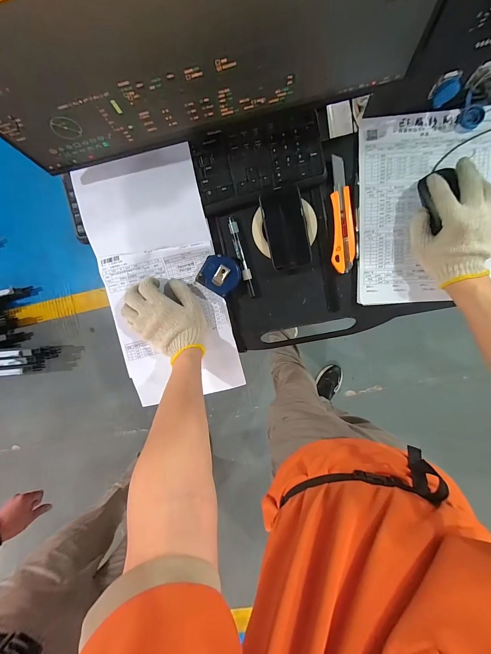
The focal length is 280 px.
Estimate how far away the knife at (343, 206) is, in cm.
47.8
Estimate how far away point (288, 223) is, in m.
0.469
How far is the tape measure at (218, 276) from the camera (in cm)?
49.3
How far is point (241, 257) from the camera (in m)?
0.499
